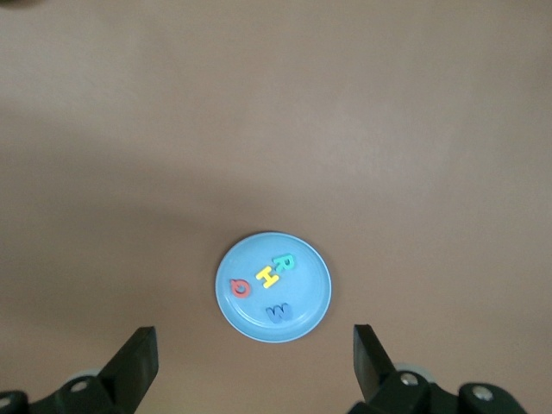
Question: Say whether the spot at pixel (458, 106) is located less than 110 centimeters from the camera that shot this.
Answer: Yes.

Question: The spot at pixel (344, 399) is how far from the camera in cm? Just the number.
Answer: 61.3

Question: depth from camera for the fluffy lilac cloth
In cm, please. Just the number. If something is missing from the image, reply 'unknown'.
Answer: unknown

Question: Find the blue plate. Give the pixel, then the depth in cm. If something is missing from the image, reply 'unknown'.
Answer: (306, 290), 58.3 centimeters

